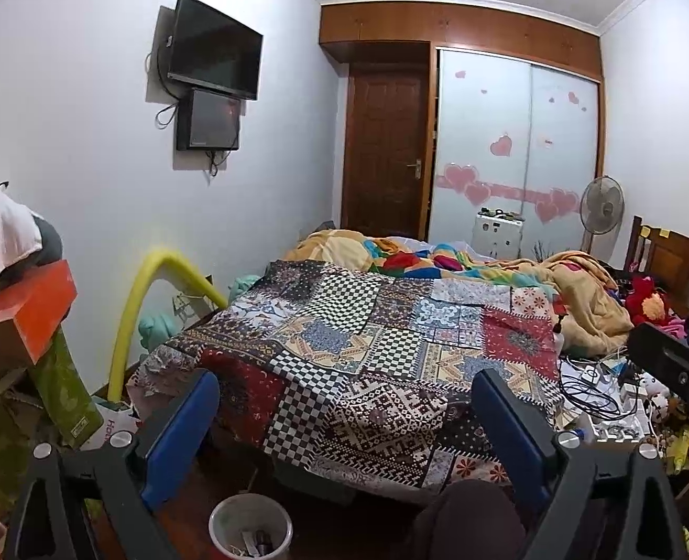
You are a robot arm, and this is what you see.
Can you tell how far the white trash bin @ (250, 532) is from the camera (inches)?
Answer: Approximately 24.3 in
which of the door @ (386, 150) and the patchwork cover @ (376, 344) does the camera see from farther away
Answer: The door
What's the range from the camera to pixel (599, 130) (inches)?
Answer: Approximately 73.8 in
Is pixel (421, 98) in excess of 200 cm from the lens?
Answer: Yes
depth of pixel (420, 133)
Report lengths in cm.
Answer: Approximately 288.6 cm
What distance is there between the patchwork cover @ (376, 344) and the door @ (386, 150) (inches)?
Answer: Approximately 107.8 in
